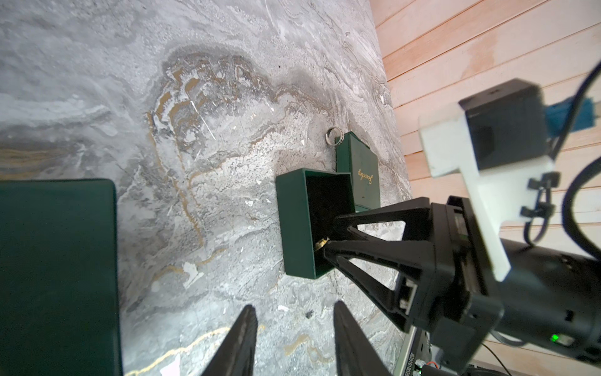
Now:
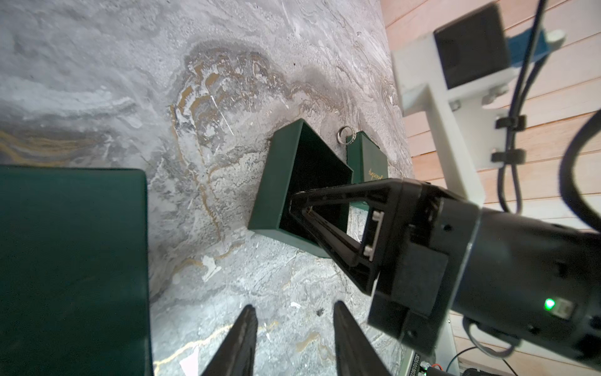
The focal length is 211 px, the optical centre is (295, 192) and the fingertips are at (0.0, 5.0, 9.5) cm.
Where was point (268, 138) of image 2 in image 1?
[252, 141]
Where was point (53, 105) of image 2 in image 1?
[22, 116]
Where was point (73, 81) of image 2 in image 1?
[42, 91]
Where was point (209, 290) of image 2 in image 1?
[191, 297]
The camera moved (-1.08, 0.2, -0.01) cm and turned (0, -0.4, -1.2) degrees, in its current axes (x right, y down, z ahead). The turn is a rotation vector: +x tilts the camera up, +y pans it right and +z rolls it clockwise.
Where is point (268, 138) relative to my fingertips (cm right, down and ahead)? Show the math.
In image 1: (252, 141)
Lens distortion: small
With the camera's turn undone = (252, 141) rotated by (0, 0.4, 1.2) degrees = (255, 140)
Shift in x = 255 − 268 = -13 px
Pixels from centre = 255 − 295 = -40 px
Depth = (focal length × move right − pixels from centre × move ahead) / shift = (211 × (-1.08) − (-40) × (-0.01)) / (-13) = (-227.88 − 0.4) / (-13) = -228.28 / (-13) = 17.6 cm
Right of the camera ≈ -2.2 cm
Down from the camera ≈ -4.2 cm
Offset = (right, down, depth) − fingertips = (-2.2, -4.2, 17.6) − (0.0, 5.0, 9.5) = (-2.2, -9.2, 8.1) cm
Is that point where the fingertips would close? no
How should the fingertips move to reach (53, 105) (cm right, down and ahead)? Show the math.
In image 1: (22, 116)
Lens distortion: small
With the camera's turn undone = (22, 116) rotated by (0, 0.4, 1.2) degrees = (28, 111)
Shift in x = 28 − 53 = -25 px
Pixels from centre = 28 − 295 = -267 px
Depth = (focal length × move right − pixels from centre × move ahead) / shift = (211 × (-1.08) − (-267) × (-0.01)) / (-25) = (-227.88 − 2.67) / (-25) = -230.55 / (-25) = 9.2 cm
Right of the camera ≈ -10.6 cm
Down from the camera ≈ -3.6 cm
Offset = (right, down, depth) − fingertips = (-10.6, -3.6, 9.2) − (0.0, 5.0, 9.5) = (-10.6, -8.6, -0.3) cm
Is that point where the fingertips would close? no
